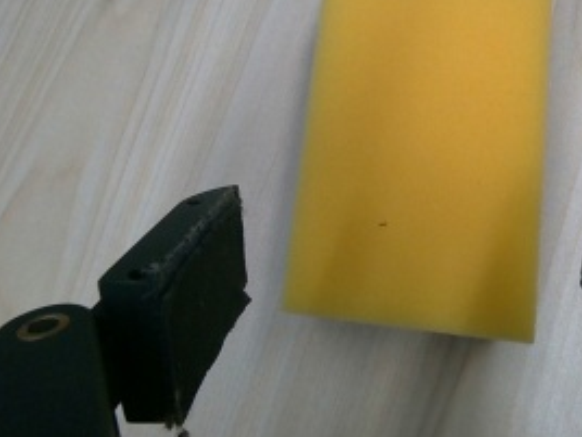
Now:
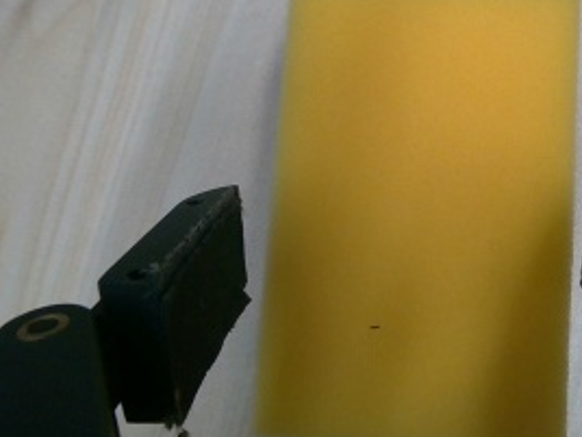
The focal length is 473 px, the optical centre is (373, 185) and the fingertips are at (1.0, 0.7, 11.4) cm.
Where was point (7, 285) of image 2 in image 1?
[82, 214]
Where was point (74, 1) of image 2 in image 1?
out of view
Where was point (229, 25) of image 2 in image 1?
[273, 8]
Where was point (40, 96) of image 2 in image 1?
[117, 63]
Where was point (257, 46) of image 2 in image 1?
[296, 26]
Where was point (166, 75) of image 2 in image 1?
[220, 46]
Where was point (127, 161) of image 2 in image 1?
[185, 115]
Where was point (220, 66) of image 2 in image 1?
[265, 40]
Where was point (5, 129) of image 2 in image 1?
[88, 88]
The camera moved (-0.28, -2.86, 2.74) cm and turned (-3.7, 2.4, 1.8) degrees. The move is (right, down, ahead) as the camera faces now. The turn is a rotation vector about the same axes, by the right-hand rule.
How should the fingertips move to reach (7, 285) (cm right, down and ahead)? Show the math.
Match in image 1: (82, 214)
Lens distortion: small
Without the rotation = (82, 214) rotated by (3.7, -2.4, -1.8) degrees = (55, 193)
Shift in y = 193 - 285 = -92 px
Pixels from centre = 193 - 185 = 8 px
Depth = (focal length × move down - pixels from centre × move ahead) / shift = (473 × (-2.86) - 8 × 2.74) / (-92) = (-1352.78 - 21.92) / (-92) = -1374.7 / (-92) = 14.9 cm
Right of the camera ≈ -11.7 cm
Down from the camera ≈ 3.2 cm
From the fingertips = (right, down, depth) - fingertips = (-11.7, 3.2, 14.9) - (1.0, 0.7, 11.4) = (-12.7, 2.5, 3.5) cm
Between the fingers? no
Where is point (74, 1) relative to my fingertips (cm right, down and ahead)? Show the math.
Match in image 1: out of view, so can't triangulate
Estimated depth ≈ 15.6 cm
Right of the camera = (x - centre x) × depth / focal length = (74 - 373) × 15.6 / 473 = -9.9 cm
Down from the camera = (y - centre y) × depth / focal length = (1 - 185) × 15.6 / 473 = -6.1 cm
From the fingertips = (right, down, depth) - fingertips = (-9.9, -6.1, 15.6) - (1.0, 0.7, 11.4) = (-10.9, -6.8, 4.2) cm
Between the fingers? no
